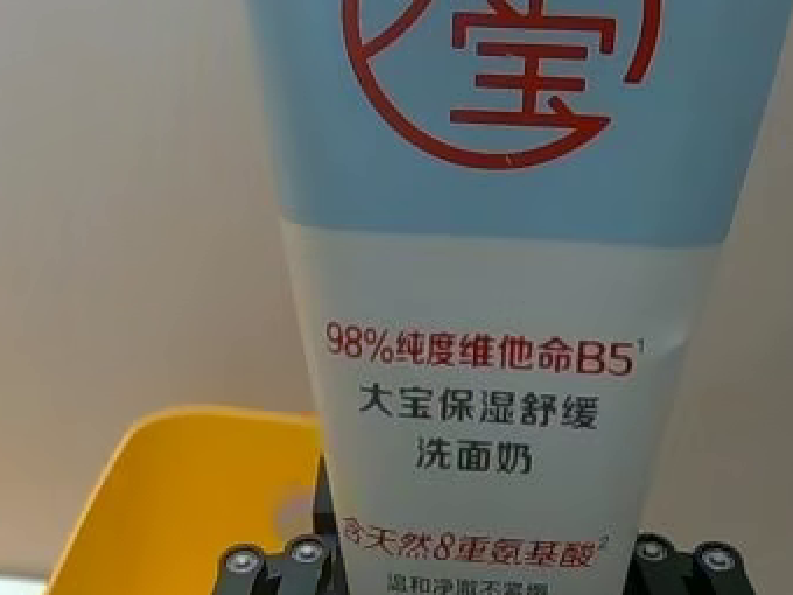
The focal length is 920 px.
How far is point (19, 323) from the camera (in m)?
0.396
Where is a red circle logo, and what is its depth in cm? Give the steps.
Pixel: (530, 43)
Opposite edges: (341, 7), (661, 7)
Size in the image = 661 - 341 = 320 px
Physical size: about 2.9 cm
Distance = focal length * physical size / size in the image = 920 * 2.9 / 320 = 8.3 cm
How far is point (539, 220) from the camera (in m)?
0.097
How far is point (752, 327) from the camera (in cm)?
42.4
